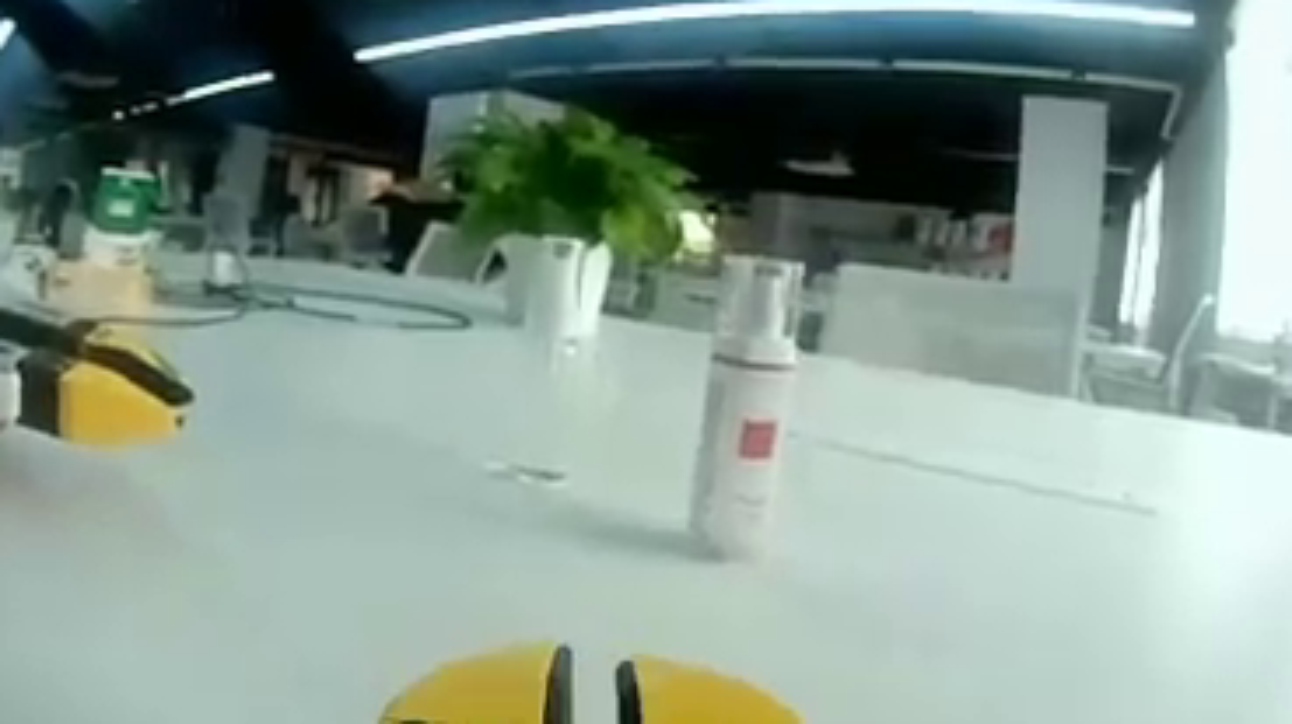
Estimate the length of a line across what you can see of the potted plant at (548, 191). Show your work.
True size: about 25.0 cm
Endpoints: (480, 123), (611, 254)
Size in pixels = sqrt((611 - 480)^2 + (254 - 123)^2) = 185 px
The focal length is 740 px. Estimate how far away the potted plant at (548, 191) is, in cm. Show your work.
Distance from the camera = focal length * true size / size in pixels = 740 * 25.0 / 185 = 100.0 cm
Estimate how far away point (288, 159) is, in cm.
485.2
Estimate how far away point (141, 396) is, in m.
0.238
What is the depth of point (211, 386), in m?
0.438
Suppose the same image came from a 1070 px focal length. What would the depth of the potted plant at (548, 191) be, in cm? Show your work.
Distance from the camera = focal length * true size / size in pixels = 1070 * 25.0 / 185 = 144.6 cm
